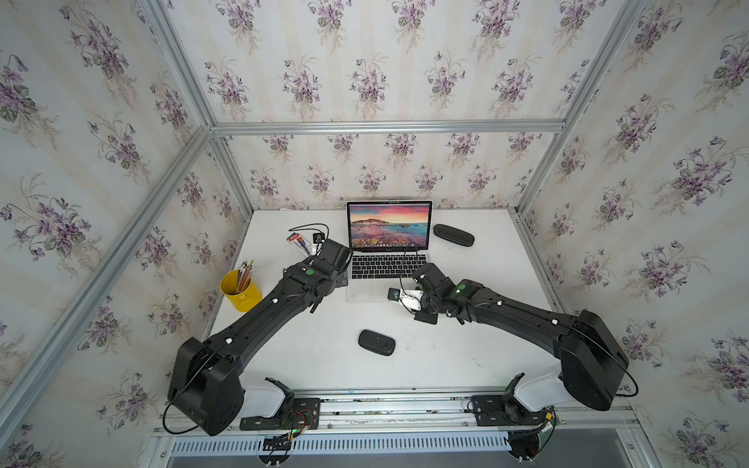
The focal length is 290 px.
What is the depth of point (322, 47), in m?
0.81
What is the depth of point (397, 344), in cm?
86.6
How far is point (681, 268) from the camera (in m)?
0.66
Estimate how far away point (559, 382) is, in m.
0.49
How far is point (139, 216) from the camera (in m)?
0.67
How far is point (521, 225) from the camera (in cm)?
123.3
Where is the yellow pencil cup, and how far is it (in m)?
(228, 282), 0.894 m
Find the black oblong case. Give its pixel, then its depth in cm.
(458, 236), 110.3 cm
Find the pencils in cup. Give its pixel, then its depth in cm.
(246, 267), 83.7 cm
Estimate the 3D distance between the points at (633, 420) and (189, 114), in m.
1.52
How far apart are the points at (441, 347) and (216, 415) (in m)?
0.63
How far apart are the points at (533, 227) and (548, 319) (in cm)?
85.1
